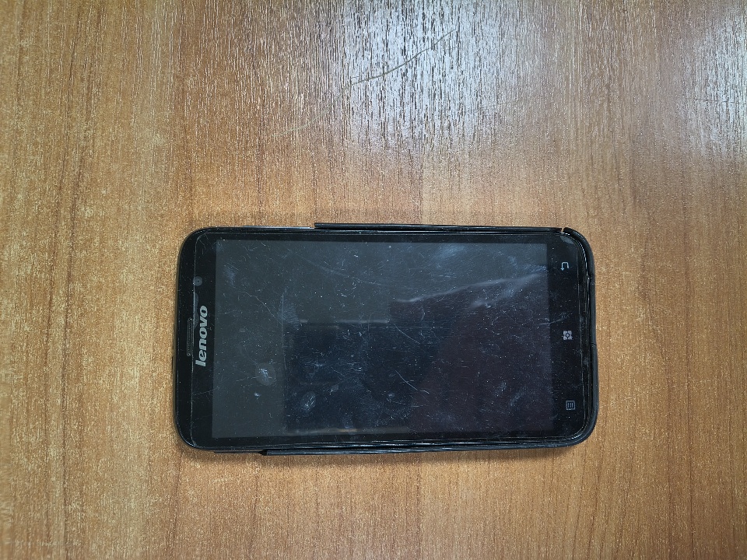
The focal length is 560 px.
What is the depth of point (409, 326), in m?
0.201
